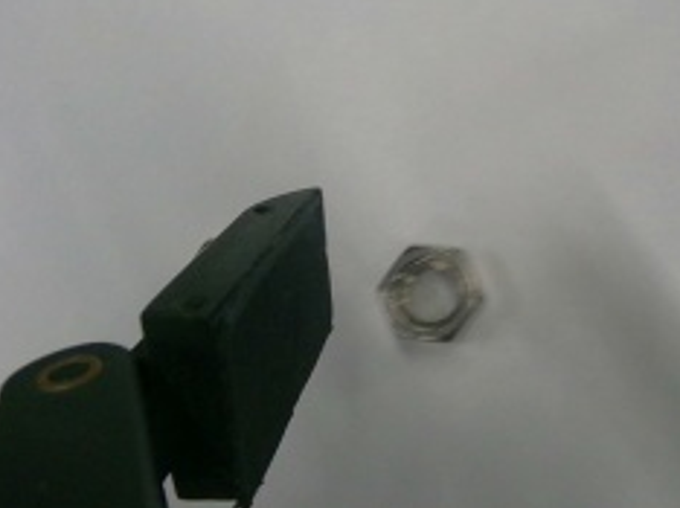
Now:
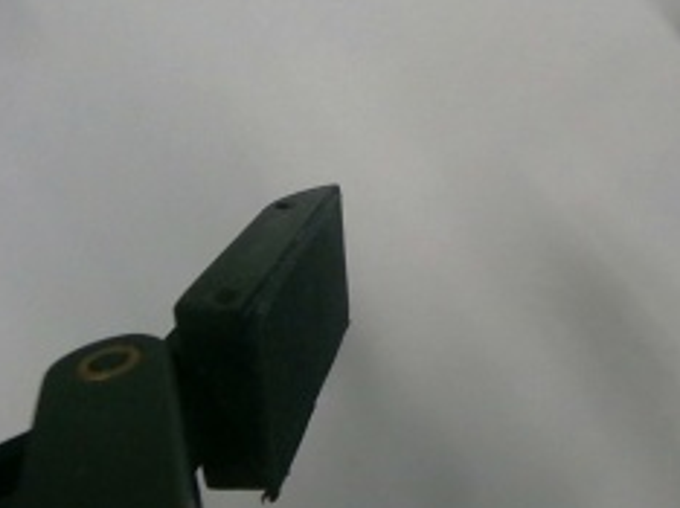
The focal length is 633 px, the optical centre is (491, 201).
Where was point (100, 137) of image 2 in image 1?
[99, 63]
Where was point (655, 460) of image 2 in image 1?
[651, 441]
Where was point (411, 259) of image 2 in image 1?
[407, 209]
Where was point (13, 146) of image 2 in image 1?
[11, 67]
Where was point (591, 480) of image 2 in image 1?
[580, 456]
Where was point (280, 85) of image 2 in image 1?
[286, 19]
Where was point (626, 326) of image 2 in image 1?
[631, 296]
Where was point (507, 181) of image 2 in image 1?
[515, 133]
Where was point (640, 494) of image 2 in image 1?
[632, 476]
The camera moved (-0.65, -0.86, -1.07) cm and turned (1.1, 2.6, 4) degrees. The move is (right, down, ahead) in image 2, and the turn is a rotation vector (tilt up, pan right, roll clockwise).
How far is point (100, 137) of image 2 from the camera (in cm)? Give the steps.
In image 1: (99, 63)
Lens distortion: small
With the camera's turn undone = (99, 63) rotated by (-1.1, -2.6, -4) degrees = (51, 101)
Disparity in x = 51 - 100 = -49 px
Pixels from centre = 51 - 491 = -440 px
Depth = (focal length * move right - pixels from centre * move ahead) / disparity = (633 * (-0.65) - (-440) * (-1.07)) / (-49) = (-411.45 - 470.8) / (-49) = -882.25 / (-49) = 18.0 cm
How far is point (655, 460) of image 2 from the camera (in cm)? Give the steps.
In image 1: (651, 441)
Lens distortion: small
With the camera's turn undone = (651, 441) rotated by (-1.1, -2.6, -4) degrees = (638, 442)
Disparity in y = 442 - 460 = -18 px
Pixels from centre = 442 - 201 = 241 px
Depth = (focal length * move down - pixels from centre * move ahead) / disparity = (633 * (-0.86) - 241 * (-1.07)) / (-18) = (-544.38 - (-257.87)) / (-18) = -286.51 / (-18) = 15.9 cm
